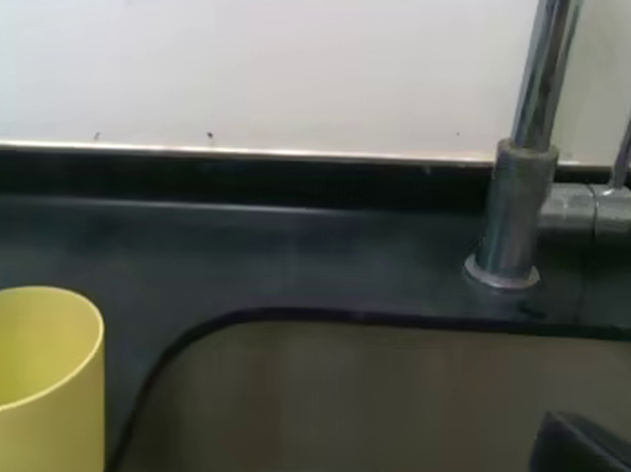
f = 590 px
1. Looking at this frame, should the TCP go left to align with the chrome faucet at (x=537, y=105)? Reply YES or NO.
NO
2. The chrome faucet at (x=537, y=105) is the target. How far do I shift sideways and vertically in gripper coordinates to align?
right: 17.2 cm, then down: 3.1 cm
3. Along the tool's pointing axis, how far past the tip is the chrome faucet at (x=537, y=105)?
about 28.1 cm
